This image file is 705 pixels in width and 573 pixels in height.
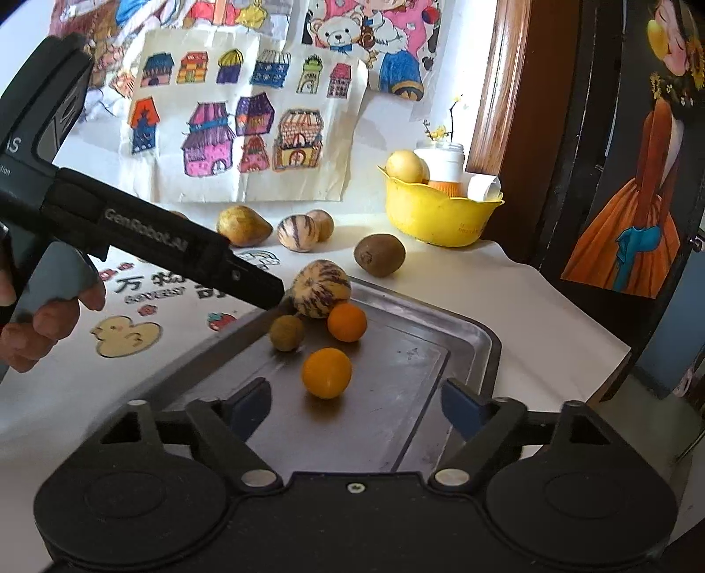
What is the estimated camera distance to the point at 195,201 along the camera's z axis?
1.371 feet

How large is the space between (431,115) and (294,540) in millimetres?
647

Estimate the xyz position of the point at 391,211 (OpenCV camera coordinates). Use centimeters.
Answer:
(5.8, -14.8, 51.3)

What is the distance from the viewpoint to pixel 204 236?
0.331 ft

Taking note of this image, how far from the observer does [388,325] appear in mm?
304

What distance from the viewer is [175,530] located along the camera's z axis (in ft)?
0.123

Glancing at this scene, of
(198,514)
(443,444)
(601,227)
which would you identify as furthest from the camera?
(601,227)

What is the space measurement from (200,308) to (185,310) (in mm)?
15

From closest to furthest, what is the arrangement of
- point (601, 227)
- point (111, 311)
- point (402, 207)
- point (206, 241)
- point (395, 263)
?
point (206, 241) < point (111, 311) < point (395, 263) < point (402, 207) < point (601, 227)

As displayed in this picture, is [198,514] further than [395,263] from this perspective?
No

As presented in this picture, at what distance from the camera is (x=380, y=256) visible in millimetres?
368

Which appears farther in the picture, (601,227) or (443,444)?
(601,227)

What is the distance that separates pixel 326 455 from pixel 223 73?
46.3cm

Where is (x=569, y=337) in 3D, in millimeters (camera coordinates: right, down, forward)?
(260, 41, 340)

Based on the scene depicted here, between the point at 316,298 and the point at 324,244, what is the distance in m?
0.189

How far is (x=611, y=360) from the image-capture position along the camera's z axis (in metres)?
0.312

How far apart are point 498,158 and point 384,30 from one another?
0.304 metres

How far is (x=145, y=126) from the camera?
33.1cm

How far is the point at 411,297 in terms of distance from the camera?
0.364 meters

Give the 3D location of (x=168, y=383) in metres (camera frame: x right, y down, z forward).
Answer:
(-0.124, 0.052, 0.189)

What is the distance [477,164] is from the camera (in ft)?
1.790

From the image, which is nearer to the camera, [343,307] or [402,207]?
[343,307]

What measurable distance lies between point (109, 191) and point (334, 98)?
1.511 feet
